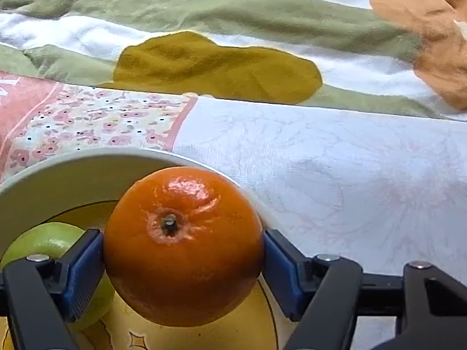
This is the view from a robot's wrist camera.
If this image were mirrored top-to-bottom, would the green apple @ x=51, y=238 then be to the left or right of the orange @ x=184, y=251? left
On a slide of this picture viewed from its printed side, which way from the green apple is the orange @ x=184, y=251, right or left? right
